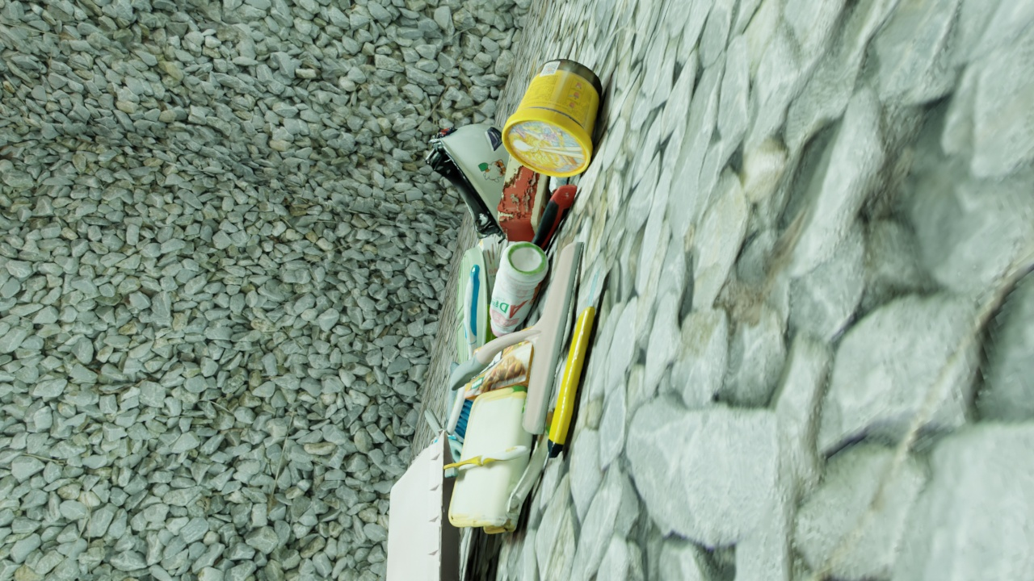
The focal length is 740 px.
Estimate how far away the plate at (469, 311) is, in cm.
128.3
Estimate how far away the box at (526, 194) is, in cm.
112.2
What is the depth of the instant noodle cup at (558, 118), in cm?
97.2
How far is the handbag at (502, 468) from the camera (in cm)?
85.0
